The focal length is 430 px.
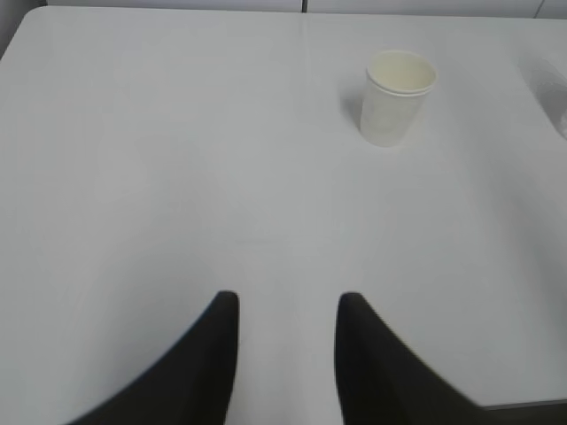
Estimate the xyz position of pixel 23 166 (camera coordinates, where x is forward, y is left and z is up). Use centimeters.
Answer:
(44.0, 26.0, 3.1)

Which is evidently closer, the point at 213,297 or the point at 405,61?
the point at 213,297

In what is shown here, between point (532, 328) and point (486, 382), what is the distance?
6.9 centimetres

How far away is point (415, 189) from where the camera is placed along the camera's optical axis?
1.496 ft

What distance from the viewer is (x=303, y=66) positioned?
58.5cm

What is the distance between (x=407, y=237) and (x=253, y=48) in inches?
13.75

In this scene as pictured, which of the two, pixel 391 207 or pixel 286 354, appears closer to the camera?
pixel 286 354

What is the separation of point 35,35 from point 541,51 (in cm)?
71.2

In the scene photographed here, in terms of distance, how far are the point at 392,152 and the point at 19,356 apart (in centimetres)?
39.6

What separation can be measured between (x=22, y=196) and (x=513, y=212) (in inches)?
18.92

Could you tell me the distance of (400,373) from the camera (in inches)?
3.17

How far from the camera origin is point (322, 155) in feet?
1.574

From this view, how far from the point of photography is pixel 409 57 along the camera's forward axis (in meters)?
0.469

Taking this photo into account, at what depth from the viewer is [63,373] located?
0.319m

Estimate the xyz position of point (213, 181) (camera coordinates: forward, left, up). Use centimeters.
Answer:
(44.5, 7.2, 1.7)

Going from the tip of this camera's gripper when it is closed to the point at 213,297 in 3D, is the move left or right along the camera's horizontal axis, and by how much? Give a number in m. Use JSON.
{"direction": "left", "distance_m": 0.061}

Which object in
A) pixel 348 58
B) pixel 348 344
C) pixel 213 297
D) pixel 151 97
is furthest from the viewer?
pixel 348 58

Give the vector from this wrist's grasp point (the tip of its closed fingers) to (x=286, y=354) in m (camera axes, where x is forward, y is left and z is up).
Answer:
(0.218, 0.000, -0.089)

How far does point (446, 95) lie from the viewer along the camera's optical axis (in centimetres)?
56.4

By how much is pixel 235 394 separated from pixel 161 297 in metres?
0.100

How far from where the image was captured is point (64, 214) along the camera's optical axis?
407 mm

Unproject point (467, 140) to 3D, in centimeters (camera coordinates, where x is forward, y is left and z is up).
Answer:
(51.0, -21.4, 6.7)

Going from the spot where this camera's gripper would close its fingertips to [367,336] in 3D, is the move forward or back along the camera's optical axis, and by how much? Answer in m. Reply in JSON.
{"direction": "back", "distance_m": 0.028}

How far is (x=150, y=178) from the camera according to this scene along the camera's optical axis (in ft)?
1.451

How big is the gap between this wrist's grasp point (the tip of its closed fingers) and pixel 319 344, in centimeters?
24.0

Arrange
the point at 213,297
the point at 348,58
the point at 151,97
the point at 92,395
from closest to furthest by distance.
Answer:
the point at 92,395 → the point at 213,297 → the point at 151,97 → the point at 348,58
